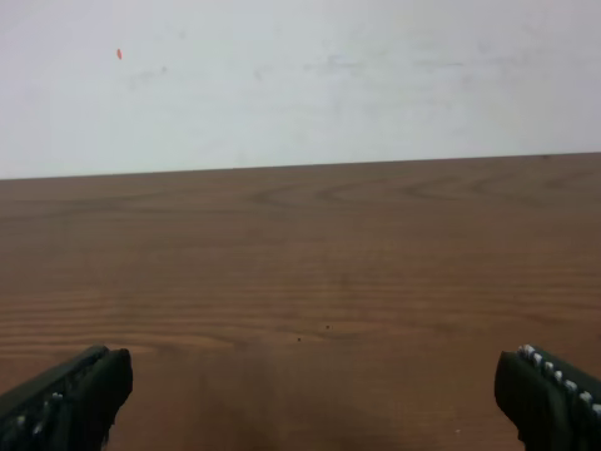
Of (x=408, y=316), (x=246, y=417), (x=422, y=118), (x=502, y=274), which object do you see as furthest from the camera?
(x=422, y=118)

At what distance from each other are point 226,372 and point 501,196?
1.317ft

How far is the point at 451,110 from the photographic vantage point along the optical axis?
577 millimetres

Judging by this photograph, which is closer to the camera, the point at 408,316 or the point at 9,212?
the point at 408,316

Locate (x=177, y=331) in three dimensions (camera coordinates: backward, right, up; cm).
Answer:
(-33.0, -9.9, -8.5)

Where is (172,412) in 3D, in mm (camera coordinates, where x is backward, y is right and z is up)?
(-267, -84, -122)

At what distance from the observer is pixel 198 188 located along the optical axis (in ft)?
1.800

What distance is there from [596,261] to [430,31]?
0.343 metres

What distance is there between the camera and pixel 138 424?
0.262m

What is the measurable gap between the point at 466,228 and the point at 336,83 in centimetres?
25.9

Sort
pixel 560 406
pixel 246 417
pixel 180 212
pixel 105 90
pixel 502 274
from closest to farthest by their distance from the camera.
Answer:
pixel 560 406
pixel 246 417
pixel 502 274
pixel 180 212
pixel 105 90

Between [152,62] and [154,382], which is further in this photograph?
[152,62]

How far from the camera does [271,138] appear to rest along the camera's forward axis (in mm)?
580

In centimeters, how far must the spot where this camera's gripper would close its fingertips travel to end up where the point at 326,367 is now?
21.0

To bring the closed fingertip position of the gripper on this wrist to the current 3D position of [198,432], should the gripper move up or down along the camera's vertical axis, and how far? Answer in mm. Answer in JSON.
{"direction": "down", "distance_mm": 95}

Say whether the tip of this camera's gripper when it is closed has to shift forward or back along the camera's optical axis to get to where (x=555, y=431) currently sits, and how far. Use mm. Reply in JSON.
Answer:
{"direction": "back", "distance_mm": 17}

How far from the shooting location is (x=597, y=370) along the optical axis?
279 millimetres

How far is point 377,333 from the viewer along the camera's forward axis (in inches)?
12.51

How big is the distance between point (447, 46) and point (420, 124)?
107mm

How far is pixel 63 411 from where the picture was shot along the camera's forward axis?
0.077 m

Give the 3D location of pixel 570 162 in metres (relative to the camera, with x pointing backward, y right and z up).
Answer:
(-0.594, 0.407, 0.095)

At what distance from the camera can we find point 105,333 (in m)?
0.330

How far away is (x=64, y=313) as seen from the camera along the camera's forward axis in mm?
353

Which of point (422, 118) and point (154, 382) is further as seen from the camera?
point (422, 118)

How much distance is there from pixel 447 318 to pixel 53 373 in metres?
0.306

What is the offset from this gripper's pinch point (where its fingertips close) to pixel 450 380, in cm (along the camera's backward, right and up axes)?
(-18.3, 10.2, -7.4)

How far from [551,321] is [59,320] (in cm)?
40.6
